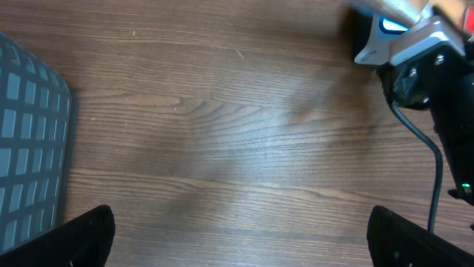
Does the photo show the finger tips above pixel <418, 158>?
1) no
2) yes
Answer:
1)
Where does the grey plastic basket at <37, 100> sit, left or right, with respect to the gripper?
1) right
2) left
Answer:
2)
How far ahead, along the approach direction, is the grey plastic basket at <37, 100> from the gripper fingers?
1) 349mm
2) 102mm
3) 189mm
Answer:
3)
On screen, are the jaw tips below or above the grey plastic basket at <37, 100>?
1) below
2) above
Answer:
1)
